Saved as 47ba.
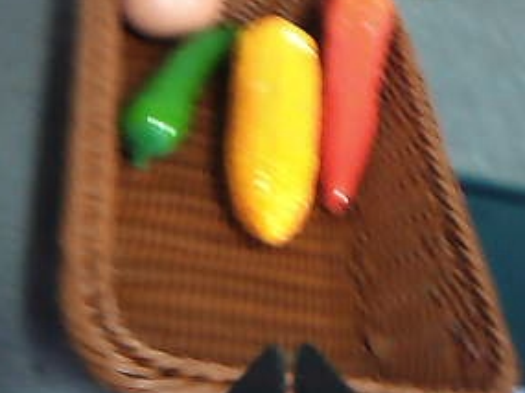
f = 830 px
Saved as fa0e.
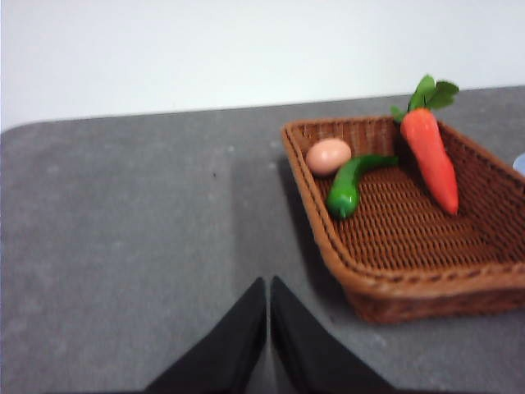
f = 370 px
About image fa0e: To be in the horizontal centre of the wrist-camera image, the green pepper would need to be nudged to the left.
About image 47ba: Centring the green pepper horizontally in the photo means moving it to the right.
